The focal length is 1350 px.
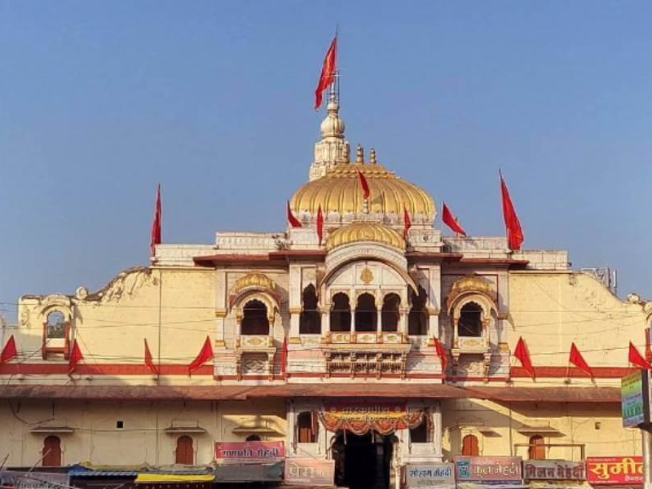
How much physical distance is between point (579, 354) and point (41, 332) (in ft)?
63.9

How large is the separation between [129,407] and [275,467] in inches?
277

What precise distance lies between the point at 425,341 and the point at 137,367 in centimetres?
1036

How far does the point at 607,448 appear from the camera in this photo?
48545mm

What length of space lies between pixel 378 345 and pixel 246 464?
641 cm

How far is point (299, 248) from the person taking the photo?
1895 inches

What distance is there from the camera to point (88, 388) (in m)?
47.7

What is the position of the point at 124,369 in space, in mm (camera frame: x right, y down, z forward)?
(-7207, 4471, 48257)

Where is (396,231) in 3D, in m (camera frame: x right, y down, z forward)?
(2.50, -0.45, 47.65)

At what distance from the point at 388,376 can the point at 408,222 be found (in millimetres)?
5651

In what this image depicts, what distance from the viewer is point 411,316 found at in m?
49.1

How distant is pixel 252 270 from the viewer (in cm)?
4876

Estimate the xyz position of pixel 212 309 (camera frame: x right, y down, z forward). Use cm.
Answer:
(-411, 234, 4875)

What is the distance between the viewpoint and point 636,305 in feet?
163

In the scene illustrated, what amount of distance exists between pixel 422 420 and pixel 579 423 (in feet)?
20.1

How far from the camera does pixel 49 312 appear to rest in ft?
159

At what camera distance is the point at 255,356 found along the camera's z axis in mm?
48064

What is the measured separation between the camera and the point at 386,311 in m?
49.0
